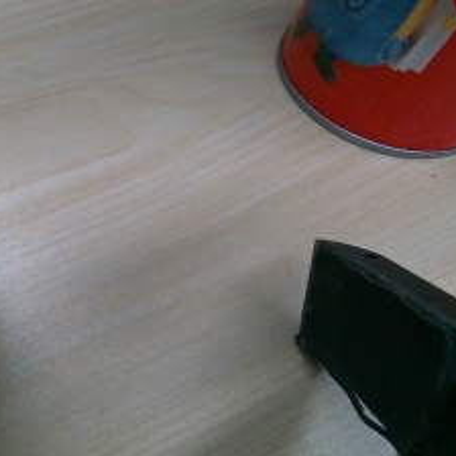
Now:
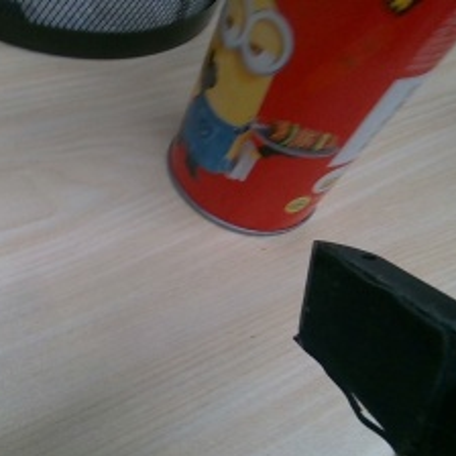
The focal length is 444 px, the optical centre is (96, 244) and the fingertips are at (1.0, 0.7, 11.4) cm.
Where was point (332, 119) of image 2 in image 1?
out of view
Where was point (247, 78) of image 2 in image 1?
out of view
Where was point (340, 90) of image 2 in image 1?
out of view
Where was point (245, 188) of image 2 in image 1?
[420, 83]
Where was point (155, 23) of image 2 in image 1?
out of view
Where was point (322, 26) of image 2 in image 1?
out of view
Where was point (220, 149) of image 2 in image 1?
[387, 24]
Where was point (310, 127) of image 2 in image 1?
out of view
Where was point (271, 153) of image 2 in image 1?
out of view
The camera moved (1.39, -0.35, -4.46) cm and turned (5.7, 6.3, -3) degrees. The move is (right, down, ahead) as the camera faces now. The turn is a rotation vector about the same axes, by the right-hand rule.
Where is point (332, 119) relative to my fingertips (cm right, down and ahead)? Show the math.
Match in image 1: out of view, so can't triangulate
Estimated depth: about 13.5 cm
Right of the camera: about 7.3 cm
Down from the camera: about -3.9 cm
Offset = (right, down, depth) - fingertips = (7.3, -3.9, 13.5) - (1.0, 0.7, 11.4) = (6.3, -4.6, 2.1) cm
Between the fingers? no
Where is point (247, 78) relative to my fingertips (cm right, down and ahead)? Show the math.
Match in image 1: out of view, so can't triangulate
Estimated depth: about 14.0 cm
Right of the camera = (x - centre x) * depth / focal length = (247 - 96) * 14.0 / 444 = 4.8 cm
Down from the camera = (y - centre y) * depth / focal length = (78 - 244) * 14.0 / 444 = -5.2 cm
Offset = (right, down, depth) - fingertips = (4.8, -5.2, 14.0) - (1.0, 0.7, 11.4) = (3.8, -5.9, 2.6) cm
Between the fingers? no
